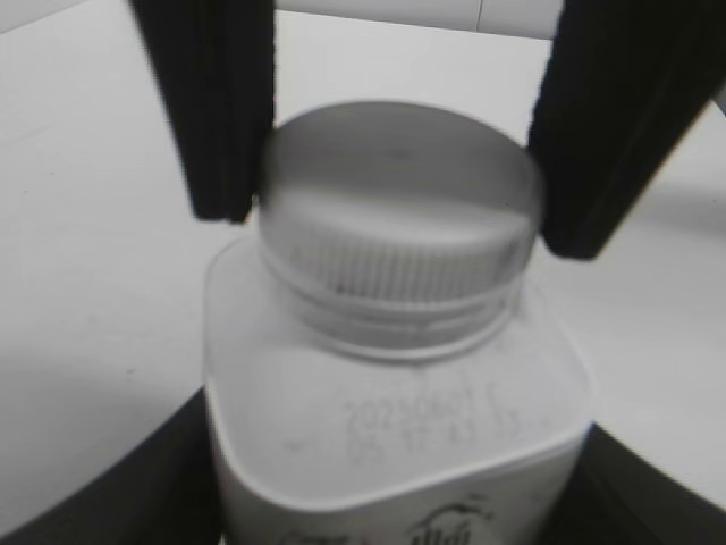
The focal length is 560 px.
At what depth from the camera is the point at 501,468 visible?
0.076m

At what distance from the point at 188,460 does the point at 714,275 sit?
25.4 cm

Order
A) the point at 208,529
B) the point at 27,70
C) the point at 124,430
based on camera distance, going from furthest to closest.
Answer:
the point at 27,70 > the point at 124,430 > the point at 208,529

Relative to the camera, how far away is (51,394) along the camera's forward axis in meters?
0.182

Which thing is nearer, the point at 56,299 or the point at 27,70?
the point at 56,299

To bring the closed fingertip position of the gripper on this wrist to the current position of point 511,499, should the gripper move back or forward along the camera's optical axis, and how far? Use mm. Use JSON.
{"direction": "back", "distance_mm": 41}

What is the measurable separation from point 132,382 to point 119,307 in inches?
1.56

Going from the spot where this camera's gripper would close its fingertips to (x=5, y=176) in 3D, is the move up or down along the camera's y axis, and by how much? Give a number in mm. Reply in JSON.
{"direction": "up", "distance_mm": 75}

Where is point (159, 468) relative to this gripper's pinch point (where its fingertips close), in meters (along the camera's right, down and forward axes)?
(-0.033, -0.004, -0.036)

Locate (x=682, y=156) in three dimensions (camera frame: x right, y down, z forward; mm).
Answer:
(200, -61, 353)

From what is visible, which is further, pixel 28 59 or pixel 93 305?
pixel 28 59

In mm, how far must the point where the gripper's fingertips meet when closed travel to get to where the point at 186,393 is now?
91

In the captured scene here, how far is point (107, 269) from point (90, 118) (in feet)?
0.510

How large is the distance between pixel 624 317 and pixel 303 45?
1.168 ft

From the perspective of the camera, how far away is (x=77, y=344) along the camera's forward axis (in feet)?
0.659

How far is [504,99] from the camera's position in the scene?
1.334 ft

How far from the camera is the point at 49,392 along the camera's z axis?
18.3 centimetres

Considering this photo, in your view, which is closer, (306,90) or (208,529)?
(208,529)

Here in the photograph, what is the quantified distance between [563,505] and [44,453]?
0.478 feet

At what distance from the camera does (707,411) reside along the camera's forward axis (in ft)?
0.644

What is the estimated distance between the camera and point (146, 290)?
0.738 feet

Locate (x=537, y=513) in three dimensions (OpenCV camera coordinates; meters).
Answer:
(0.027, 0.040, 0.086)

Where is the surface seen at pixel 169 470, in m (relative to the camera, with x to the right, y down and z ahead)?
(-0.029, 0.032, 0.083)

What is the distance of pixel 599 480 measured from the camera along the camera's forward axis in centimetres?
8.0

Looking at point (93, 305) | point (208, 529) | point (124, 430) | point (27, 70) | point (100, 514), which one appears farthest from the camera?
point (27, 70)

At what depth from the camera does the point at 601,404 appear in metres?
0.195

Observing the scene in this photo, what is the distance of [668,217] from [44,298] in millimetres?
296
